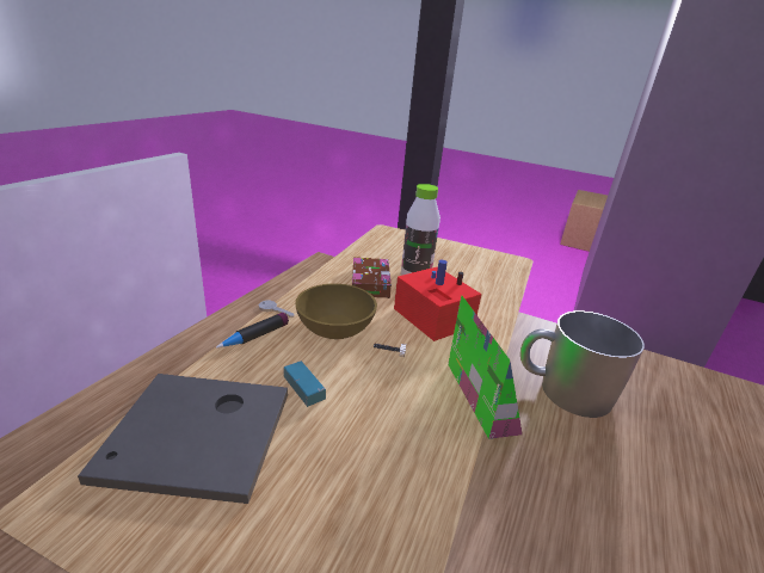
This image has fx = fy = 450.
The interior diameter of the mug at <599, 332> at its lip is 0.08 m.
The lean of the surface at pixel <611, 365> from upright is 1°.
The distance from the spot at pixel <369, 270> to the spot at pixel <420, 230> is 0.09 m.
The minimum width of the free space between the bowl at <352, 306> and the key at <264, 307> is 0.02 m.
